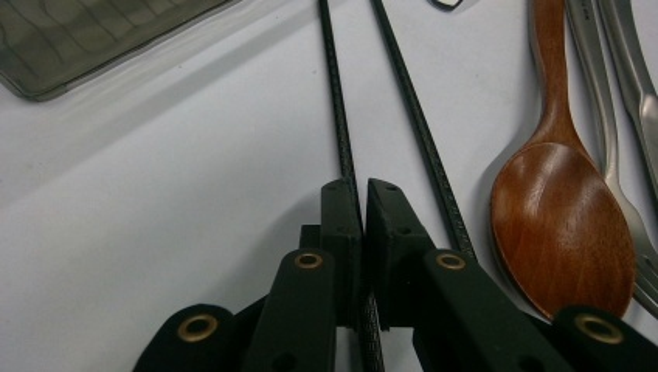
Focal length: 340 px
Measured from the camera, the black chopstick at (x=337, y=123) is 131 mm away.
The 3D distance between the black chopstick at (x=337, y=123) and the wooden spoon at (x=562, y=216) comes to 82 mm.
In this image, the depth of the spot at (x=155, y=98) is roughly 130 mm.
